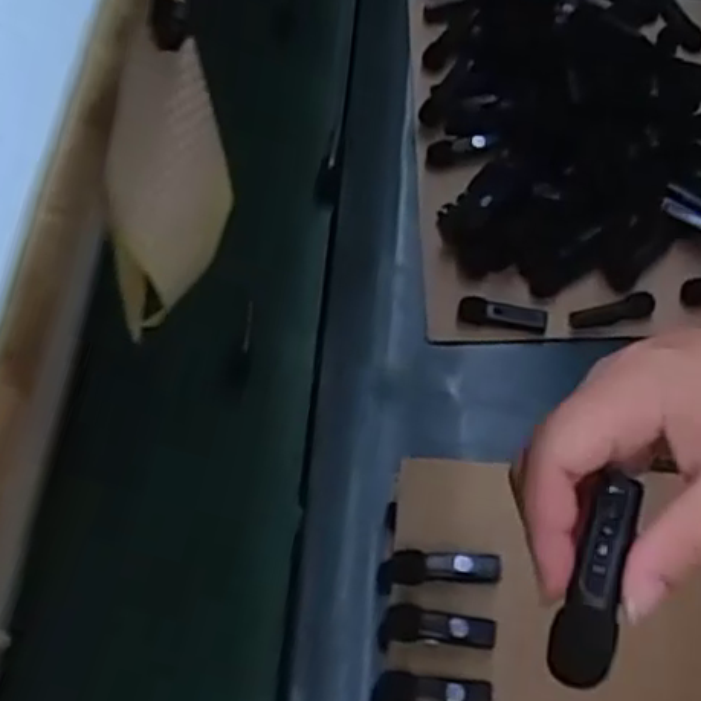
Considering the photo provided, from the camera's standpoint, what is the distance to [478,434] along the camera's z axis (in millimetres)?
642

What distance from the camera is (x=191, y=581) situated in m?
0.589

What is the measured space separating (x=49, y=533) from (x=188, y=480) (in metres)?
0.081

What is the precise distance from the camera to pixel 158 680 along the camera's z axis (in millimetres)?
569

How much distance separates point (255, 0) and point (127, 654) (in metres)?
0.484

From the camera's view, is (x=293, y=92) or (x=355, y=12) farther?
(x=355, y=12)

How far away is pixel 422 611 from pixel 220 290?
0.834ft

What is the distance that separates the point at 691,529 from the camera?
0.281 m

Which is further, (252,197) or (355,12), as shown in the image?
(355,12)

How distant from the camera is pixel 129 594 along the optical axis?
57.5cm

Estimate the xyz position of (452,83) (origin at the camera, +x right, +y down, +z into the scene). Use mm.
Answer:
(82, -217, 720)

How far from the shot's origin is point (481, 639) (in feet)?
1.810

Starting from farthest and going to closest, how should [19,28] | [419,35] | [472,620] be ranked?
[419,35] > [472,620] > [19,28]

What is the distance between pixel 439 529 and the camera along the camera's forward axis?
57.8 centimetres

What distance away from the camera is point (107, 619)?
569 millimetres

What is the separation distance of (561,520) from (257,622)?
0.348 meters

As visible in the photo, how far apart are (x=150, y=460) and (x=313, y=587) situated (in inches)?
5.17

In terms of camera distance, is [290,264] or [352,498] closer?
[352,498]

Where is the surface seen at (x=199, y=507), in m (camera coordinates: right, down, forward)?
(-0.090, 0.094, 0.599)

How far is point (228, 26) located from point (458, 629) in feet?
1.520

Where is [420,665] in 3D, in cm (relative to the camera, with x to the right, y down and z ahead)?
(4.3, 17.7, 55.0)

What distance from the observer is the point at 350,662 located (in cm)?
58.8

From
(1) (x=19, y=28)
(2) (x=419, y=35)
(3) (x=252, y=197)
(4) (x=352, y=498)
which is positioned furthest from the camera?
(2) (x=419, y=35)
